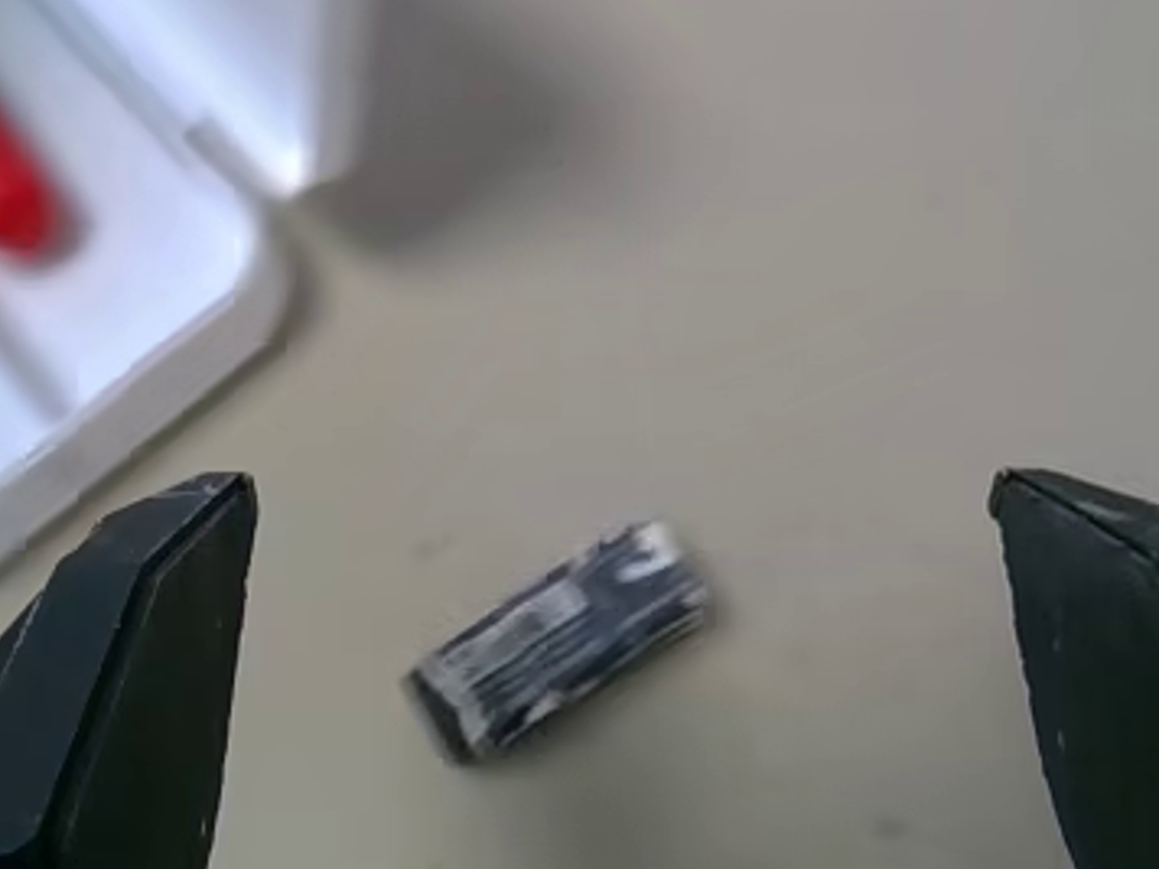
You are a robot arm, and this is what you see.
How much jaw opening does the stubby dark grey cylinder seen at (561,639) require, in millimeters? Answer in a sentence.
Width-wise, the stubby dark grey cylinder seen at (561,639) comes in at 17 mm.
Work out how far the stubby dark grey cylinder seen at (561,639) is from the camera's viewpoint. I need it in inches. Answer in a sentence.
The camera sees the stubby dark grey cylinder seen at (561,639) at a depth of 7.0 in.
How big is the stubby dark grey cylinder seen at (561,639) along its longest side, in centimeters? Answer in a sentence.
At its longest, the stubby dark grey cylinder seen at (561,639) measures roughly 4.3 cm.
